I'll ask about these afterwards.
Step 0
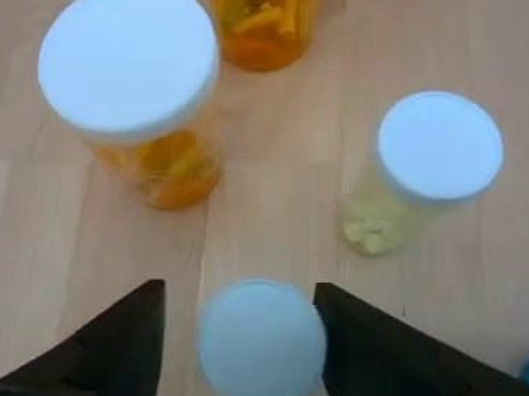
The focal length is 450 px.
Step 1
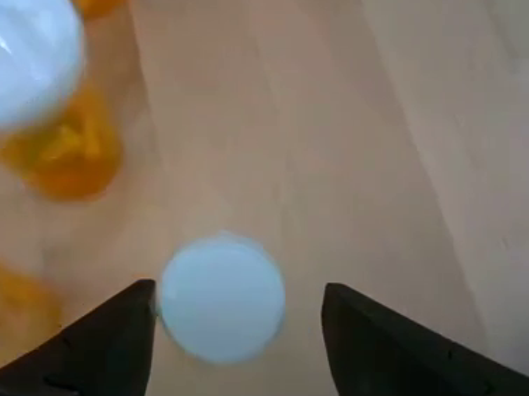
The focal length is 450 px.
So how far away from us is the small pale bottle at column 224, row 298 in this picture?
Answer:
Close to 9 centimetres.
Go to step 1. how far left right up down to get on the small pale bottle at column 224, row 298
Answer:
It needs 1 centimetre left and 1 centimetre up.
